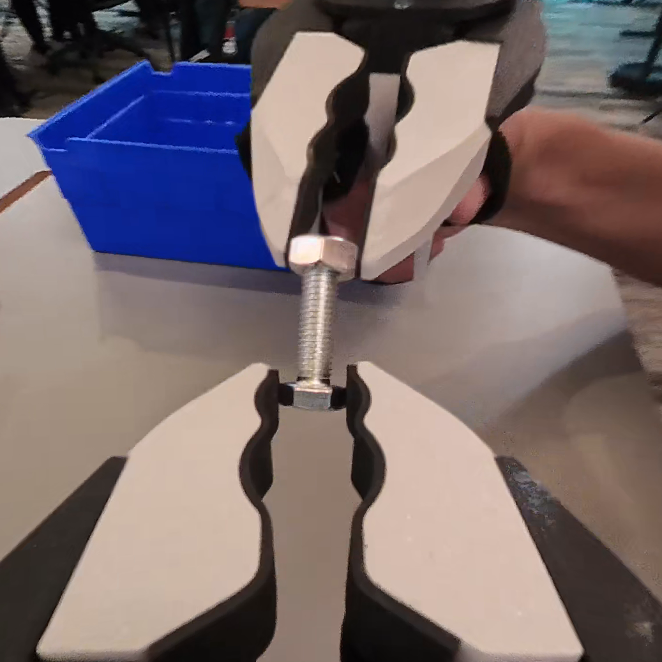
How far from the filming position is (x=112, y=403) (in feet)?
1.082

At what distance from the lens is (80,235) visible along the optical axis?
501 millimetres

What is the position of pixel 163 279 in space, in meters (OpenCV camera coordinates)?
(-0.144, -0.039, 0.445)

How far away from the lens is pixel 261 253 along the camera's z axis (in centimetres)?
44.3

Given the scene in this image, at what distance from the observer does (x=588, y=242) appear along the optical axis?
34.4 centimetres

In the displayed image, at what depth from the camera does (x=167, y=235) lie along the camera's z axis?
1.469 feet

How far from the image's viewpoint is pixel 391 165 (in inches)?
5.69

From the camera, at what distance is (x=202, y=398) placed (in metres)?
0.108

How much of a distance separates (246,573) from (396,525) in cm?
2.4

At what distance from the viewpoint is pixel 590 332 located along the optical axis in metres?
0.396

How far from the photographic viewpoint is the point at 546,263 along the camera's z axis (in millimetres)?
470

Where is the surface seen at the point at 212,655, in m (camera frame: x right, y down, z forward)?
(-0.016, 0.043, 0.062)

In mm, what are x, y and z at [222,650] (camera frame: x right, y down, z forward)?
(-15, 43, 63)
